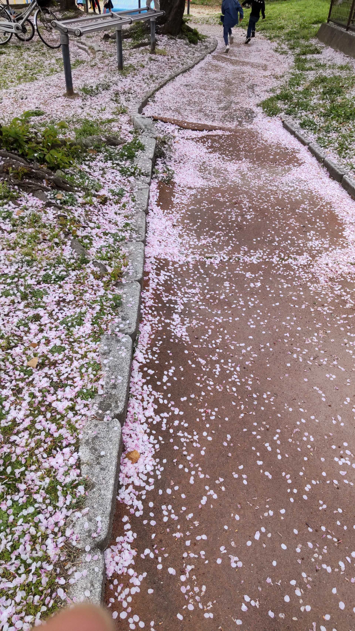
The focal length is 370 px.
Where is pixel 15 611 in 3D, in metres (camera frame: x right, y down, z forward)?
(-0.78, 1.43, 1.78)

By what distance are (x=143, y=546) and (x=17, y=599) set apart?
76 centimetres

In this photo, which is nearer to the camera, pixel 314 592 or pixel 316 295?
pixel 314 592

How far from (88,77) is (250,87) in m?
5.11

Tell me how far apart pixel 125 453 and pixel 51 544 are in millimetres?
825

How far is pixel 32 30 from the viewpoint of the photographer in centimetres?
1333

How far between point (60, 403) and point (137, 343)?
3.51 feet

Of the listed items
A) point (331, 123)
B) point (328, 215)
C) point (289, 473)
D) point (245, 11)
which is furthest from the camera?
point (245, 11)

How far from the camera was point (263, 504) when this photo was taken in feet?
8.41

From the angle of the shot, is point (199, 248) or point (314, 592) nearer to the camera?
point (314, 592)

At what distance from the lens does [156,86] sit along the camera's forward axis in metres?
10.3

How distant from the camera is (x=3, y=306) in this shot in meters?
3.21

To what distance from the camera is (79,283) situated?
3672 millimetres

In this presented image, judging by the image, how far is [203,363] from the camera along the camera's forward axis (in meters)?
3.55

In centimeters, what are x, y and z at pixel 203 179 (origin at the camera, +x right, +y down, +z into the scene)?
(48, -255, 689)

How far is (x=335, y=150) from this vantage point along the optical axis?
749cm

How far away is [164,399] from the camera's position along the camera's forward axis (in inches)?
125

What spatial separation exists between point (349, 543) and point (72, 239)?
366 centimetres

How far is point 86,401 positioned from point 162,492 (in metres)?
0.84

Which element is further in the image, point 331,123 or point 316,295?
point 331,123

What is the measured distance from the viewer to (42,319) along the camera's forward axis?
322cm

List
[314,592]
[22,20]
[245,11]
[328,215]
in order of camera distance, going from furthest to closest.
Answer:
1. [245,11]
2. [22,20]
3. [328,215]
4. [314,592]

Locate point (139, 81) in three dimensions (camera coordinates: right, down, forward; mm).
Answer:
(-1083, -6651, 10477)
